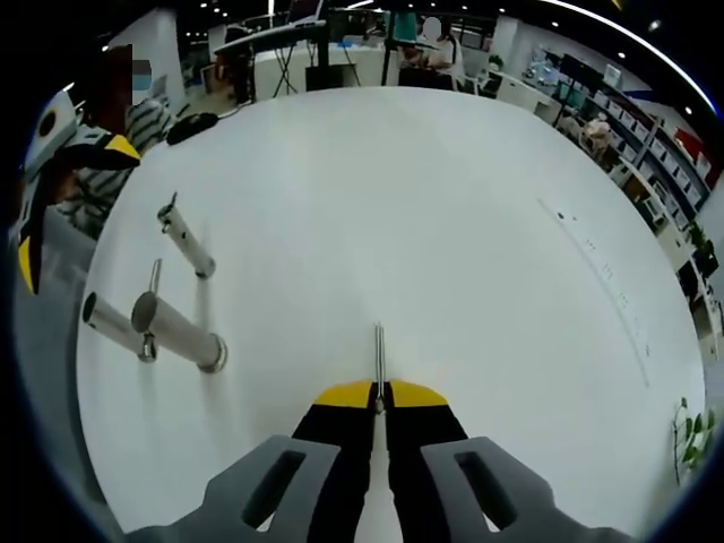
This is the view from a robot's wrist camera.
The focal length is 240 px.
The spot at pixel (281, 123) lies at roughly 0.286 metres from the camera.
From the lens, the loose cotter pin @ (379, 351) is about 0.131 metres away.
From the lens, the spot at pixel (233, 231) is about 0.171 metres away.
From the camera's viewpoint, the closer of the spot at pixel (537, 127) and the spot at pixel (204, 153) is the spot at pixel (204, 153).
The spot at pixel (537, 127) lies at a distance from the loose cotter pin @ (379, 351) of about 0.758 metres.
